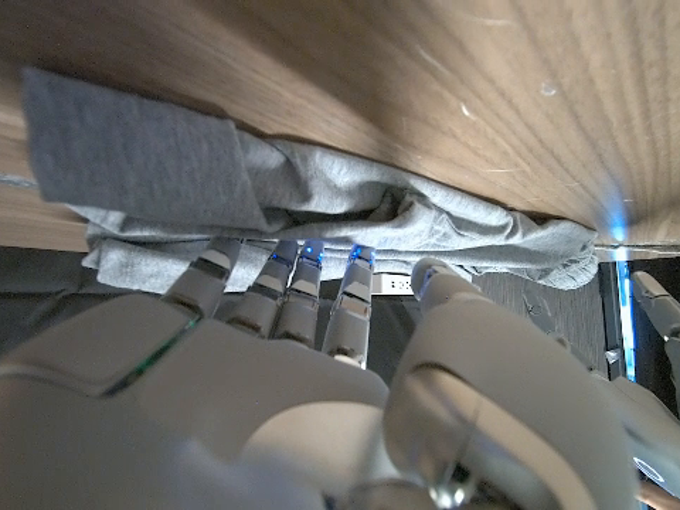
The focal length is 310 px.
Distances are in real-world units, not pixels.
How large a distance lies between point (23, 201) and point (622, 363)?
2032 millimetres

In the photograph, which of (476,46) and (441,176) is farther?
(441,176)

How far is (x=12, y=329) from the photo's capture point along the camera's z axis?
32.0cm

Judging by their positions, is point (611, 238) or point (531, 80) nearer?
point (531, 80)

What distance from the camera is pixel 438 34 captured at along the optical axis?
80 mm

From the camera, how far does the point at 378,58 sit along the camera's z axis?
8.7cm

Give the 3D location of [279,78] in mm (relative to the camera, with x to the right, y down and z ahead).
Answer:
(-18, -48, 93)

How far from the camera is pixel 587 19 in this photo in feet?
0.26

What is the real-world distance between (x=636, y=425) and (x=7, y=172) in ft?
1.45

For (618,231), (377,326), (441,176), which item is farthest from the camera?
(377,326)

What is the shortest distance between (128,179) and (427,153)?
0.384 feet

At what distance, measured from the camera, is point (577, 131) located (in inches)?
5.08

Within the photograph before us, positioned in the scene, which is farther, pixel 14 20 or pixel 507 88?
pixel 507 88

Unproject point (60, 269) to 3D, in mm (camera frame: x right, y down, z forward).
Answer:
(-335, 17, 355)

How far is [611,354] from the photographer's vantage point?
1517mm

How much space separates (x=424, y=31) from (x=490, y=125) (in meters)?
0.06

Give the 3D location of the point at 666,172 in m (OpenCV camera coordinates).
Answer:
(0.169, -0.040, 0.175)

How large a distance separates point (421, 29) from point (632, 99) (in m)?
0.08

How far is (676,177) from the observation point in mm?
184

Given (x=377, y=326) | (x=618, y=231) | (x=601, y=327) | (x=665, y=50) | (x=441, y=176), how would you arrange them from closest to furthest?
1. (x=665, y=50)
2. (x=441, y=176)
3. (x=618, y=231)
4. (x=377, y=326)
5. (x=601, y=327)

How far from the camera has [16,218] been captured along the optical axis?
225 millimetres

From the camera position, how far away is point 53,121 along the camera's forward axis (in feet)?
0.28

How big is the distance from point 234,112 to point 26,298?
1.304 ft
